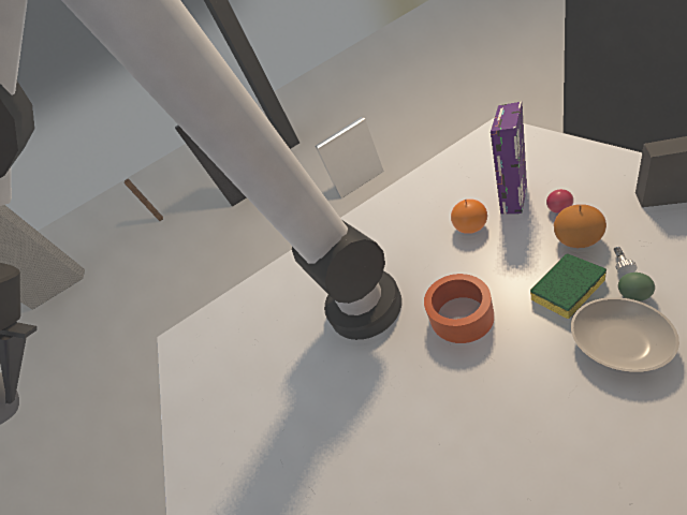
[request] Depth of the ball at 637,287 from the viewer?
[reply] 0.481 m
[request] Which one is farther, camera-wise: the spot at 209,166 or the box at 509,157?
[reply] the spot at 209,166
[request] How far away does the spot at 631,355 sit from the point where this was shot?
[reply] 0.456 m
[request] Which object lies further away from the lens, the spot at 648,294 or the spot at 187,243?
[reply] the spot at 187,243
